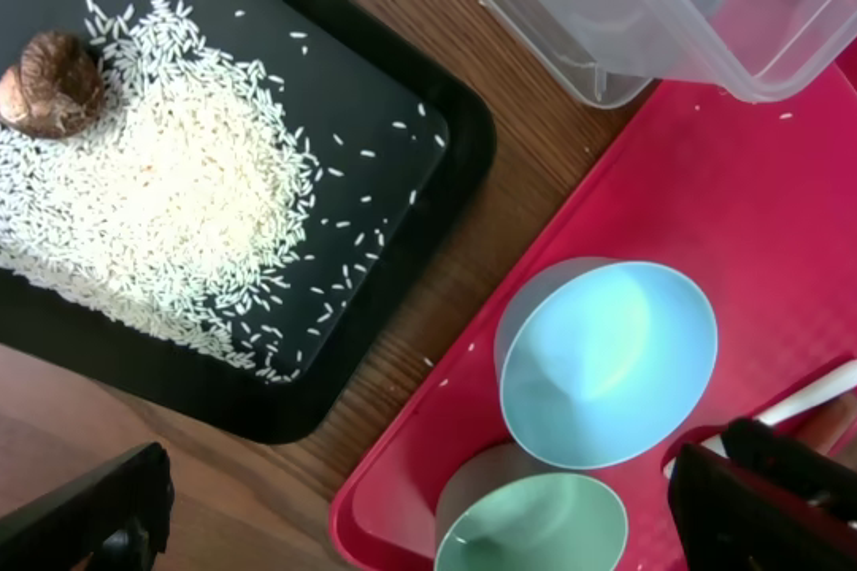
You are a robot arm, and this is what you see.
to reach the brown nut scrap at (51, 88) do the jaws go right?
No
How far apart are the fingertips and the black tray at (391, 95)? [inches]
7.4 in
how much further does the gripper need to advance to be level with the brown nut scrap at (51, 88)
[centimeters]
12.6 cm
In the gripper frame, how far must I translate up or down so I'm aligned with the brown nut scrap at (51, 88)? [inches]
Up: 2.2 in
